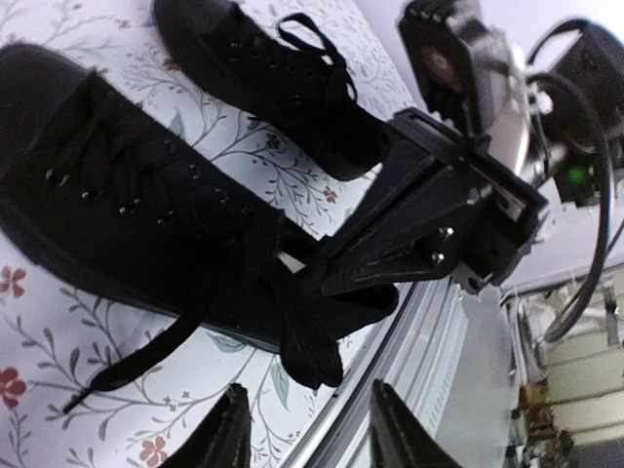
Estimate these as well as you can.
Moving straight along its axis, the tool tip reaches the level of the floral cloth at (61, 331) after 22 millimetres.
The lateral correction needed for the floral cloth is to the left.
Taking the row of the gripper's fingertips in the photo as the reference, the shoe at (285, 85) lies above it.
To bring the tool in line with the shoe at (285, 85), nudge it left.
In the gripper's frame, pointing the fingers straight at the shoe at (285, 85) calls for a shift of 19 millimetres to the left and 84 millimetres up.
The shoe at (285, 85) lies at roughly 231 millimetres from the camera.
